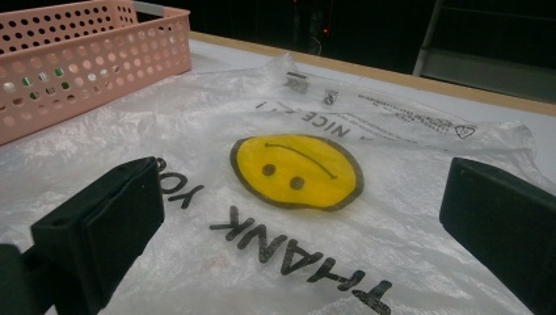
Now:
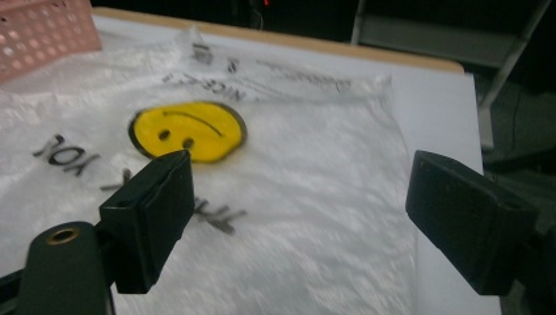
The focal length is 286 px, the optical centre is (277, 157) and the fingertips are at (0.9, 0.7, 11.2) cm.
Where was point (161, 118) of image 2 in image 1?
[264, 150]
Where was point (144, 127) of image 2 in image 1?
[247, 159]
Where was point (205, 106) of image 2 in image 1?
[309, 141]
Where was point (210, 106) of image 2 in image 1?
[315, 142]
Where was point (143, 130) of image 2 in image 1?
[245, 162]
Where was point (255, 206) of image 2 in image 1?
[398, 276]
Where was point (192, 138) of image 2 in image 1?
[301, 177]
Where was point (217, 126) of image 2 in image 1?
[326, 166]
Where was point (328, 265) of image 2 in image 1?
out of view
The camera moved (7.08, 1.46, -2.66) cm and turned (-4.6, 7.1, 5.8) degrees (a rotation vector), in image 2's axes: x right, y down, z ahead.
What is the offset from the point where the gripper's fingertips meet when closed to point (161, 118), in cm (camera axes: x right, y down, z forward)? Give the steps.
In image 1: (264, 150)
Lens distortion: small
Corrected for the turn = (264, 150) rotated by (4.6, -7.1, -5.8) degrees = (226, 130)
Disparity in x = 226 - 161 = 65 px
Pixels from centre = 226 - 277 = -51 px
Depth = (focal length * move right - pixels from centre * move ahead) / disparity = (286 * 7.08 - (-51) * (-2.66)) / 65 = (2024.88 - 135.66) / 65 = 1889.22 / 65 = 29.1 cm
Right of the camera = (x - centre x) * depth / focal length = (161 - 277) * 29.1 / 286 = -11.8 cm
Down from the camera = (y - centre y) * depth / focal length = (118 - 157) * 29.1 / 286 = -4.0 cm
Offset = (right, down, depth) - fingertips = (-11.8, -4.0, 29.1) - (0.9, 0.7, 11.2) = (-12.7, -4.7, 17.9) cm
Between the fingers? no
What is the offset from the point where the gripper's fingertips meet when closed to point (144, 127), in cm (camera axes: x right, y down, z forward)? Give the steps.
In image 1: (247, 159)
Lens distortion: small
Corrected for the turn = (247, 159) rotated by (4.6, -7.1, -5.8) degrees = (210, 141)
Disparity in x = 210 - 144 = 66 px
Pixels from centre = 210 - 277 = -67 px
Depth = (focal length * move right - pixels from centre * move ahead) / disparity = (286 * 7.08 - (-67) * (-2.66)) / 66 = (2024.88 - 178.22) / 66 = 1846.66 / 66 = 28.0 cm
Right of the camera = (x - centre x) * depth / focal length = (144 - 277) * 28.0 / 286 = -13.0 cm
Down from the camera = (y - centre y) * depth / focal length = (127 - 157) * 28.0 / 286 = -2.9 cm
Offset = (right, down, depth) - fingertips = (-13.0, -2.9, 28.0) - (0.9, 0.7, 11.2) = (-13.9, -3.6, 16.8) cm
Between the fingers? no
